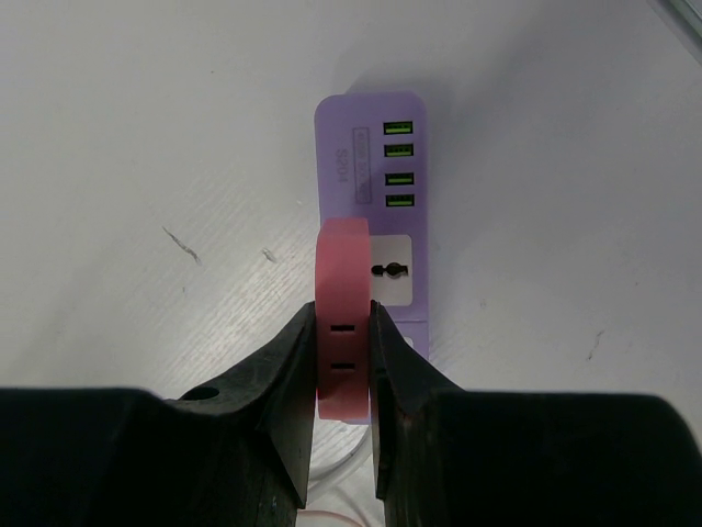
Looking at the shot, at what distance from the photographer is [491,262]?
22.4cm

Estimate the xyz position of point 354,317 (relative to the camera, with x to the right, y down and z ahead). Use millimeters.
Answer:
(-1, 17, 128)

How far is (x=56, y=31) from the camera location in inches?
8.42

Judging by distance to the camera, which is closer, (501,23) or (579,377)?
(501,23)

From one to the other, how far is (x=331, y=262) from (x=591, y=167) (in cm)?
15.3

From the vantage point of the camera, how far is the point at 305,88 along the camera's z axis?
8.33 inches

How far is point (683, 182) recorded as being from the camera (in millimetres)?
208

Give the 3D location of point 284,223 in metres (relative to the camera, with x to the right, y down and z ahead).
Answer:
(-0.040, -0.020, 0.228)

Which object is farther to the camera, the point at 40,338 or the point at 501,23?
the point at 40,338

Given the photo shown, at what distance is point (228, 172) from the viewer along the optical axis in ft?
0.734

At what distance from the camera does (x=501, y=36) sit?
20.0 cm

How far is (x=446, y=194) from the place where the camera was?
0.218 metres

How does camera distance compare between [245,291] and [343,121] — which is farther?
[245,291]

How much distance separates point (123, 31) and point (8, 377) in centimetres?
21.5

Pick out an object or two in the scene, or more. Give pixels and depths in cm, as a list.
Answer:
- pink plug (342,258): 13.2 cm
- purple power strip (368,166): 19.0 cm

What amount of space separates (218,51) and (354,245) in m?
0.143

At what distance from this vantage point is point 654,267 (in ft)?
0.717

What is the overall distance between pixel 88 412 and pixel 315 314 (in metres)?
0.096
